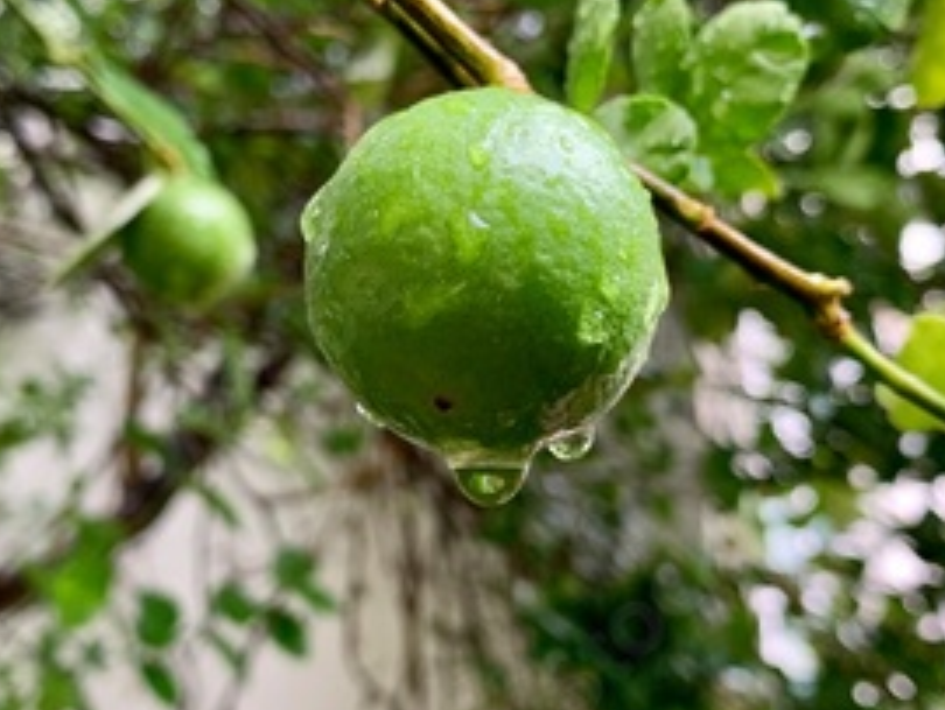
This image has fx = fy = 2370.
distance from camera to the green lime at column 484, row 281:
27.7cm
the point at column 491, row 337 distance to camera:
27.6cm
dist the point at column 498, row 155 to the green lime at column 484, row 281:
1.6cm
